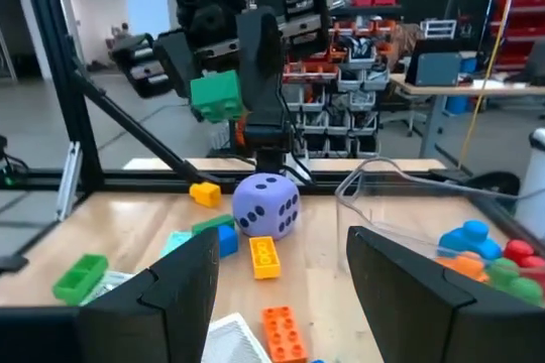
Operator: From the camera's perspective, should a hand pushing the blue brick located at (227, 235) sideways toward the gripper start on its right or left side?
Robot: left
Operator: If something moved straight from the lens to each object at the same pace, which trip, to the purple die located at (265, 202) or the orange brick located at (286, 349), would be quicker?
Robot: the orange brick
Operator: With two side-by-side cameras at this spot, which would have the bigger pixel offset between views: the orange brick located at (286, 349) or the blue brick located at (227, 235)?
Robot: the orange brick
